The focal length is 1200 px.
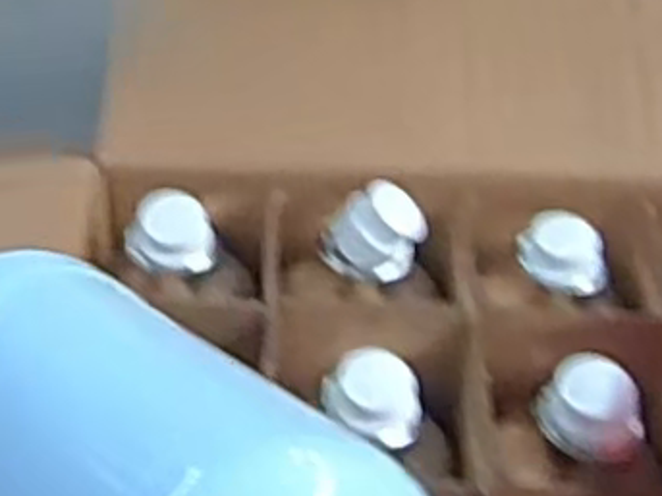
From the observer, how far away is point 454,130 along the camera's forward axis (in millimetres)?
779

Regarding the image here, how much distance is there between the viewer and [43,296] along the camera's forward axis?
0.410m

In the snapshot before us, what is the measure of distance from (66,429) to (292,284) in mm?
386

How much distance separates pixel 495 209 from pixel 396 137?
8.0cm

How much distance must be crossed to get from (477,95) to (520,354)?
0.182m

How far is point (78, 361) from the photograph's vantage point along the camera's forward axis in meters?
0.374

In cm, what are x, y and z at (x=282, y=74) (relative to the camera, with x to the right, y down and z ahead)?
(-3.3, -11.8, 81.3)

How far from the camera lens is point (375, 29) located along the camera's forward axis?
0.837 metres

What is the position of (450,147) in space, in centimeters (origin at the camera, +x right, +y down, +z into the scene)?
(7.6, -6.4, 77.0)

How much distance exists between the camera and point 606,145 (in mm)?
768

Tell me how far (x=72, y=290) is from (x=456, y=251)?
0.373 metres

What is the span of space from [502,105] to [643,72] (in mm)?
101

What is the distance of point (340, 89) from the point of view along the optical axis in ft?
2.648

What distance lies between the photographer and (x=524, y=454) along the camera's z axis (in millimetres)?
682

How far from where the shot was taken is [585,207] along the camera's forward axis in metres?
0.775

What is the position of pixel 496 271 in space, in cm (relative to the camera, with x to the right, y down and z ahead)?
(10.2, 1.4, 75.1)

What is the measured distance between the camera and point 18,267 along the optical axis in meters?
0.443
